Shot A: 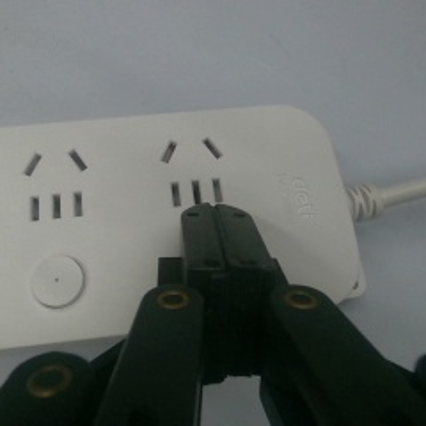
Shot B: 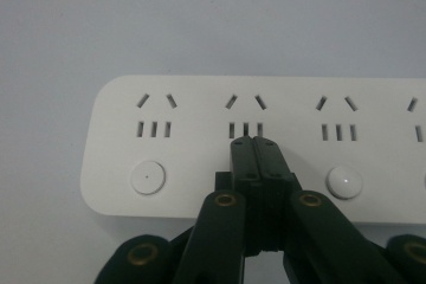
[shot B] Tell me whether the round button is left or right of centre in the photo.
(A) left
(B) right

(A) left

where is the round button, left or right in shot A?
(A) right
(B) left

(B) left

